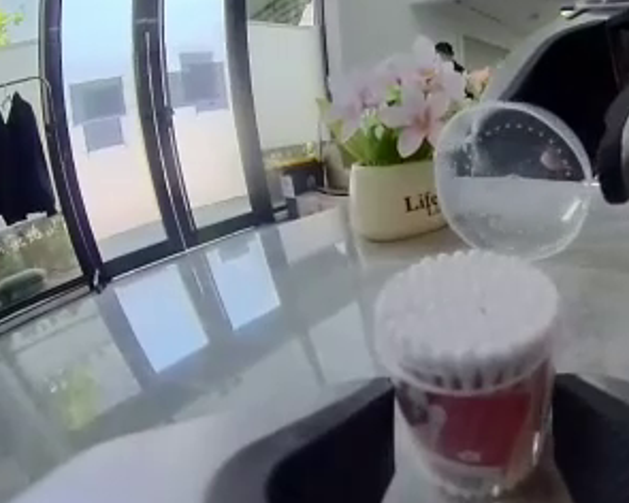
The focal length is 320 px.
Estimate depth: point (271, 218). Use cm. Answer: 312.3 centimeters.
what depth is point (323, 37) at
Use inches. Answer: 114.5 inches.
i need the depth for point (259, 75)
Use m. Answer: 2.759 meters.
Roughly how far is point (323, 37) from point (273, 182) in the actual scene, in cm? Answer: 151.7 centimeters.
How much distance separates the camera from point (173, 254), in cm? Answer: 280.4 centimeters.
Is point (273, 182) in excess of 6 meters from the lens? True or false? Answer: False.
